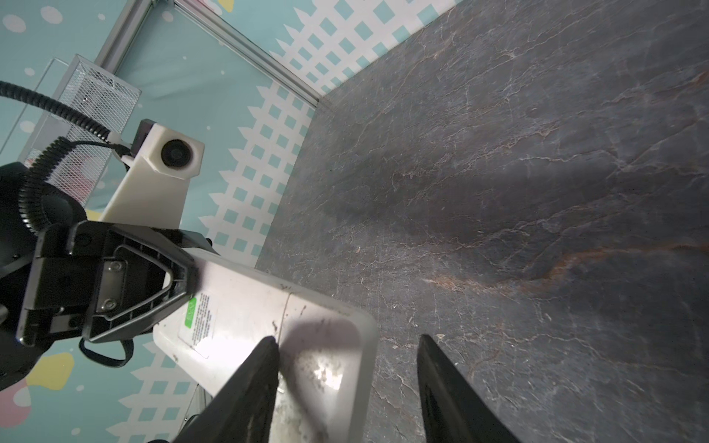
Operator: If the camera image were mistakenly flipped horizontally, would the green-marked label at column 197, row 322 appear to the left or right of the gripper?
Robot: right
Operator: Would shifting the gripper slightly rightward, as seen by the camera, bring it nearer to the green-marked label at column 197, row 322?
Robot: no
